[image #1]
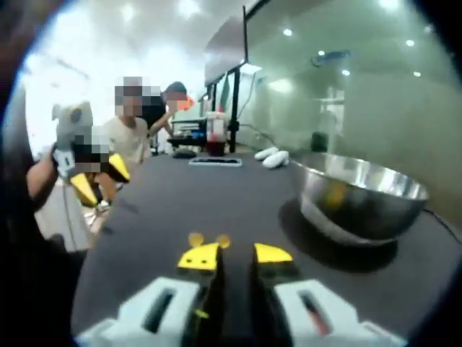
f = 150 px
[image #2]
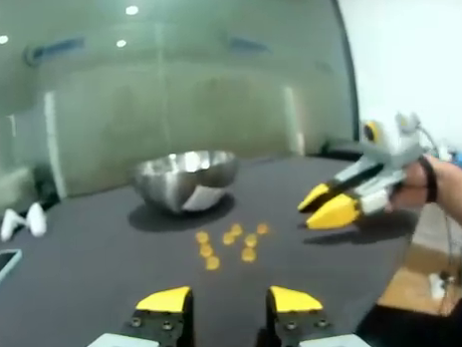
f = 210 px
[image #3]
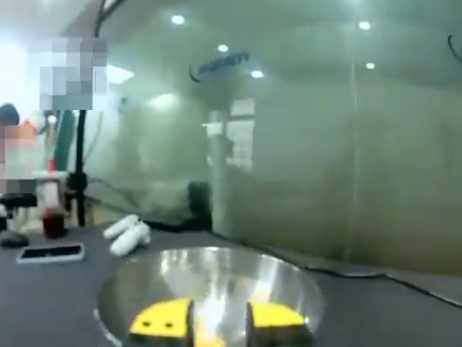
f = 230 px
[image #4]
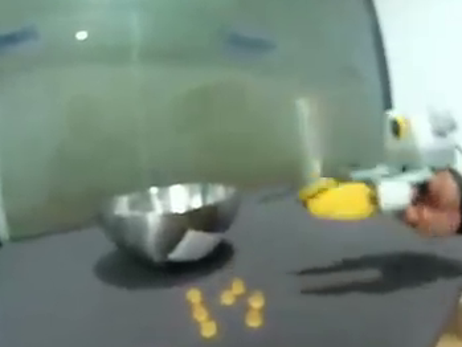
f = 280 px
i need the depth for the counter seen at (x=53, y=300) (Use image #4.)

The counter seen at (x=53, y=300) sits about 26.2 cm away.

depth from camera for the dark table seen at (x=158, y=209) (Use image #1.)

It's 20.4 cm away.

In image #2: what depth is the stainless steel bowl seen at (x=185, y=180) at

Approximately 28.7 cm.

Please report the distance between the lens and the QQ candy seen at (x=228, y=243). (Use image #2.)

It's roughly 25.7 cm from the lens.

